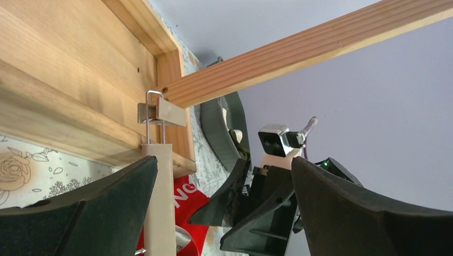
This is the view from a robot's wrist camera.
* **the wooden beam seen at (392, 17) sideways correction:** right: 19.5 cm
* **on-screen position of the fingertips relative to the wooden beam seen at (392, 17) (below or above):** below
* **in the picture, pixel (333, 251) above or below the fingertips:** below
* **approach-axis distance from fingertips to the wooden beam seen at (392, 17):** 19.2 cm
